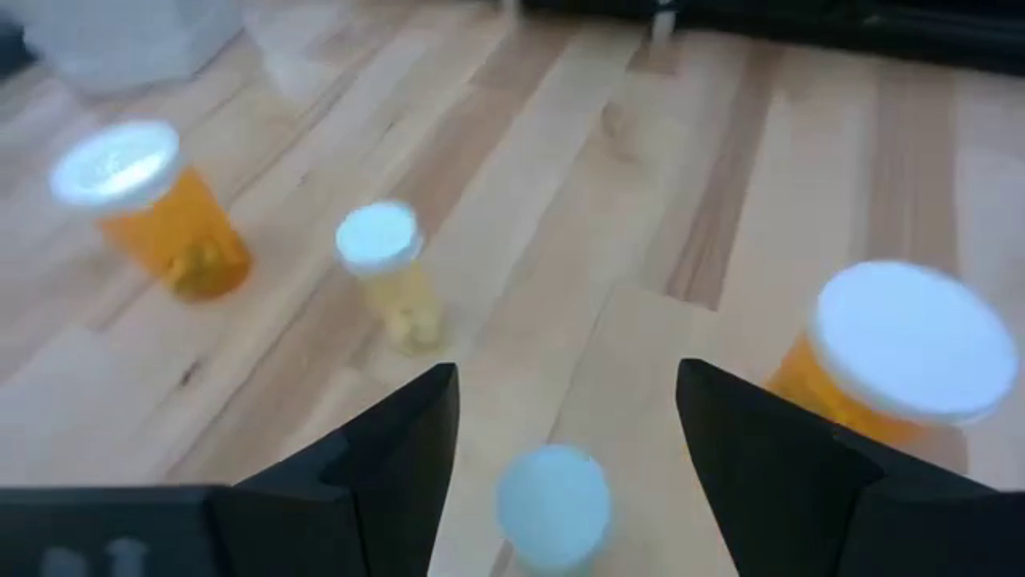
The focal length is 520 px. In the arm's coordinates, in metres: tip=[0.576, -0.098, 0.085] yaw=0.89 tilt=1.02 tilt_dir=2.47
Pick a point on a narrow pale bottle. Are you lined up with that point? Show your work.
Narrow pale bottle: pixel (388, 278)
Going straight down, the gripper lands at: (555, 505)
Gap right in the picture ≈ -0.054 m
Gap up in the picture ≈ 0.057 m
Picture right, in the arm's axes = (cos(yaw), sin(yaw)) = (cos(0.89), sin(0.89)) = (0.629, 0.777)
Picture up, in the arm's axes = (-sin(yaw), cos(yaw)) = (-0.777, 0.629)
Move = gap right * picture right + gap up * picture up = -0.054 * (0.629, 0.777) + 0.057 * (-0.777, 0.629) = (-0.078, -0.006) m
New position = tip + move = (0.576, -0.098) + (-0.078, -0.006) = (0.498, -0.104) m
Distance to move = sqrt((-0.078)^2 + (-0.006)^2) = 0.078 m
Lined up (within 0.02 m)? 0.078 >= 0.02, so no
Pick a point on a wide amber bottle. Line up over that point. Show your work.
Wide amber bottle: pixel (900, 356)
Going straight down, the gripper lands at: (555, 505)
Gap right in the picture ≈ 0.084 m
Gap up in the picture ≈ 0.014 m
Picture right, in the arm's axes = (cos(yaw), sin(yaw)) = (cos(0.89), sin(0.89)) = (0.629, 0.777)
Picture up, in the arm's axes = (-sin(yaw), cos(yaw)) = (-0.777, 0.629)
Move = gap right * picture right + gap up * picture up = 0.084 * (0.629, 0.777) + 0.014 * (-0.777, 0.629) = (0.042, 0.074) m
New position = tip + move = (0.576, -0.098) + (0.042, 0.074) = (0.618, -0.024) m
Distance to move = sqrt(0.042^2 + 0.074^2) = 0.085 m
Already lined up (within 0.02 m)? 0.085 >= 0.02, so no
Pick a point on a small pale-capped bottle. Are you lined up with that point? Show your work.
Small pale-capped bottle: pixel (553, 508)
Going straight down, the gripper lands at: (555, 505)
Gap right in the picture ≈ -0.003 m
Gap up in the picture ≈ -0.018 m
Picture right, in the arm's axes = (cos(yaw), sin(yaw)) = (cos(0.89), sin(0.89)) = (0.629, 0.777)
Picture up, in the arm's axes = (-sin(yaw), cos(yaw)) = (-0.777, 0.629)
Move = gap right * picture right + gap up * picture up = -0.003 * (0.629, 0.777) + (-0.018) * (-0.777, 0.629) = (0.012, -0.014) m
New position = tip + move = (0.576, -0.098) + (0.012, -0.014) = (0.588, -0.112) m
Distance to move = sqrt(0.012^2 + (-0.014)^2) = 0.018 m
Lined up (within 0.02 m)? 0.018 < 0.02, so yes
